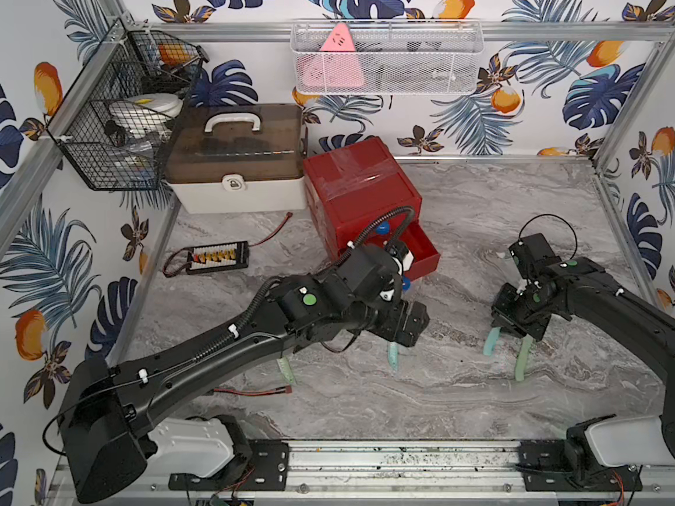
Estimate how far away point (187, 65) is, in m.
0.948
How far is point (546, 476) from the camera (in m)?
0.749
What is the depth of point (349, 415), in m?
0.821
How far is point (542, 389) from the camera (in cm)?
85.3
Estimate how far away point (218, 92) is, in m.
1.109
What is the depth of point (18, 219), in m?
0.634
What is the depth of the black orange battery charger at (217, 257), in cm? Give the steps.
Edge pixels: (186, 261), (248, 253)
Real size ~ 14.2 cm
Size in the image = sqrt((248 - 186)**2 + (261 - 253)**2) = 63 px
Focal length ~ 430 px
Distance from the camera = focal length * real size / size in the image = 430 * 14.2 / 63 = 96.9 cm
